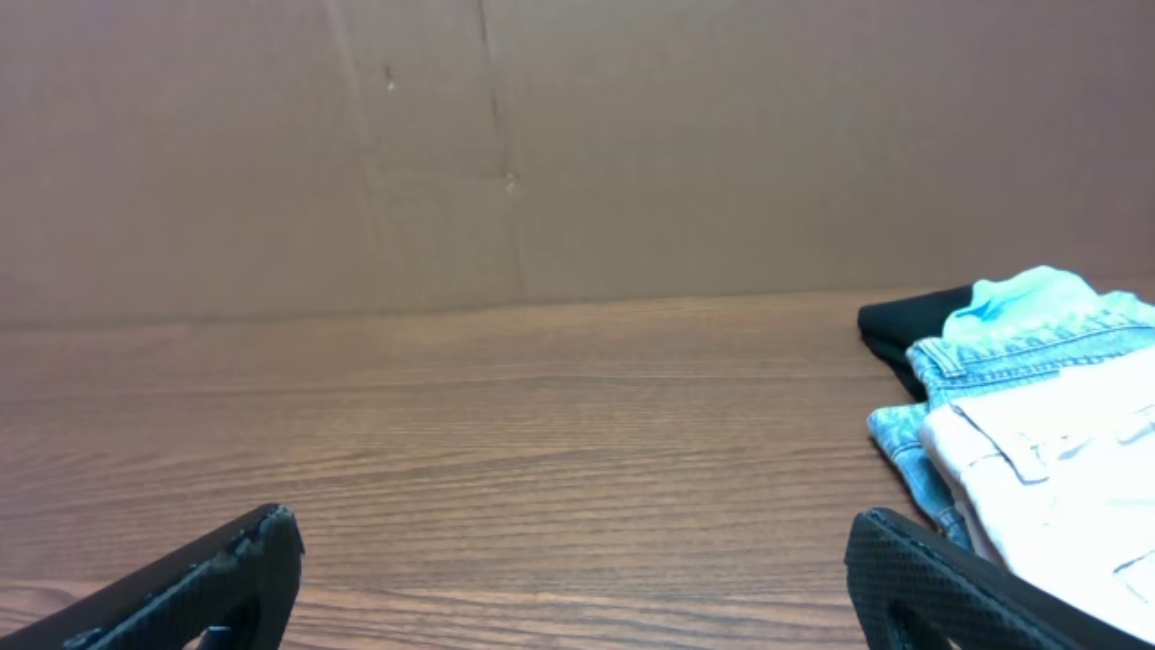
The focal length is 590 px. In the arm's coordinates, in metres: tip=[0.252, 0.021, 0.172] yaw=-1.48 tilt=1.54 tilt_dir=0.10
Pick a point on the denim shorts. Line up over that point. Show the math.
Denim shorts: pixel (997, 360)
Spot straight below the gripper: below the image
Offset right in the image ≈ 0.254 m
Offset up in the image ≈ 0.251 m
Image right, in the arm's axes = (cos(yaw), sin(yaw)) = (cos(-1.48), sin(-1.48)) = (0.091, -0.996)
Image up, in the arm's axes = (-sin(yaw), cos(yaw)) = (0.996, 0.091)
Move = offset right × image right + offset up × image up = 0.254 × (0.091, -0.996) + 0.251 × (0.996, 0.091) = (0.273, -0.230) m
New position = tip + move = (0.252, 0.021) + (0.273, -0.230) = (0.525, -0.209) m
Length of the move = √(0.273² + (-0.230)²) = 0.357 m
Lined up before moving (within 0.02 m)? 0.357 ≥ 0.02, so no
